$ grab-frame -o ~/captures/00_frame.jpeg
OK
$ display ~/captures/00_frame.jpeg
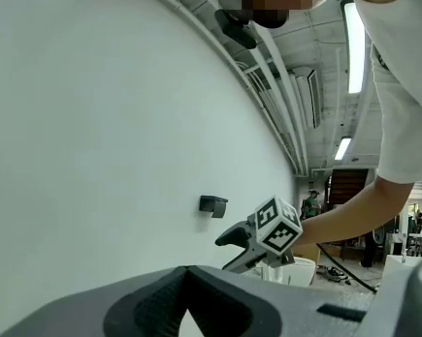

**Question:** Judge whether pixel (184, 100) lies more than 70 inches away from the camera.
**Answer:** No

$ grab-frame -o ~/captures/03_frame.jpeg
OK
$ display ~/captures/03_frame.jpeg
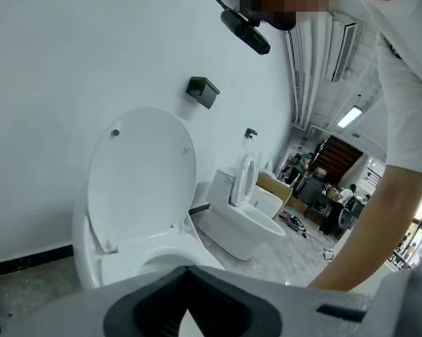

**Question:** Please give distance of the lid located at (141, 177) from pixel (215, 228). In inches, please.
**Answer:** 41.7 inches

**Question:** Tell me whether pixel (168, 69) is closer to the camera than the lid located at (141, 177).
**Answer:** No

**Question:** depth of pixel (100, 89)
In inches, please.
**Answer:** 17.5 inches

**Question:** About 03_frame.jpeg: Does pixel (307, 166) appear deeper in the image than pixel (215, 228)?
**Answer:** Yes

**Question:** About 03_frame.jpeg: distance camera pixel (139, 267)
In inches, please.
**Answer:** 12.0 inches

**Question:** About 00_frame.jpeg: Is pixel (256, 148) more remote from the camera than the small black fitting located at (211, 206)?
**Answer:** Yes

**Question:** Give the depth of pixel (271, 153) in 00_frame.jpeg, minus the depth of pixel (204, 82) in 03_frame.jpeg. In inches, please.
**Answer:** 66.4 inches

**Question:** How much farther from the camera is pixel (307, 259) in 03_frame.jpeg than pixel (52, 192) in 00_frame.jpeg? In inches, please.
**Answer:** 59.1 inches

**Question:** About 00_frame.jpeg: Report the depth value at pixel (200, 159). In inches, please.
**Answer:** 37.6 inches

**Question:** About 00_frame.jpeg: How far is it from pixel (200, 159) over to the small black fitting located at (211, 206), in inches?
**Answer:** 12.1 inches

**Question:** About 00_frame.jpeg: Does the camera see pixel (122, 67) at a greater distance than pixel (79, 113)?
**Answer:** Yes

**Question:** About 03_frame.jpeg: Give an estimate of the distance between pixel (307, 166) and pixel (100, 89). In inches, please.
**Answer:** 246.7 inches

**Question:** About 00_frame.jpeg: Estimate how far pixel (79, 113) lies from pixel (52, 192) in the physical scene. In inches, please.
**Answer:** 12.2 inches

